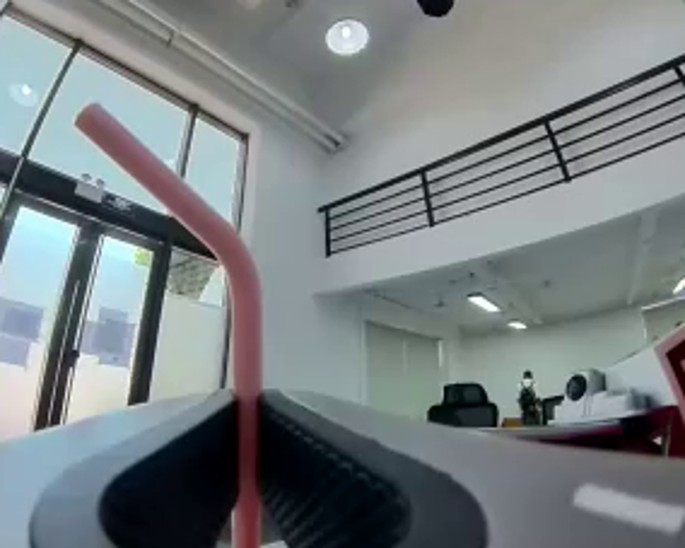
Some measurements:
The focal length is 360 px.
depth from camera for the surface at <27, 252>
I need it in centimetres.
The estimated depth of the surface at <27, 252> from the camera is 231 cm.

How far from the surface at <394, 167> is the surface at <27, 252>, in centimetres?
The vector from the surface at <27, 252> to the surface at <394, 167> has a length of 432 cm.

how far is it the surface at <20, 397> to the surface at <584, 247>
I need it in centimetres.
Between the surface at <20, 397> and the surface at <584, 247>, the distance is 586 cm.

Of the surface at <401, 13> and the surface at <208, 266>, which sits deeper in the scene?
Depth comparison of the surface at <401, 13> and the surface at <208, 266>: the farther is the surface at <401, 13>.

